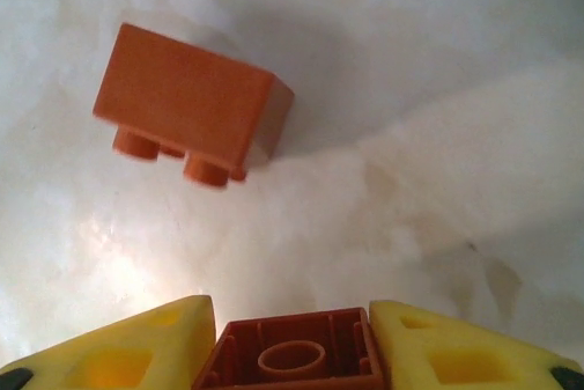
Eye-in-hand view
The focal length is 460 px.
<question>The held orange-brown lego at [292, 370] is not as close as the loose orange-brown lego at [194, 104] to which side edge of the photo, right or left? Return JSON.</question>
<answer>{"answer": "left"}</answer>
<question>To set a cup at the far right of the pair in the image, next to which object should it go, the held orange-brown lego at [292, 370] or the loose orange-brown lego at [194, 104]? Return JSON.</question>
<answer>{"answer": "the held orange-brown lego"}</answer>
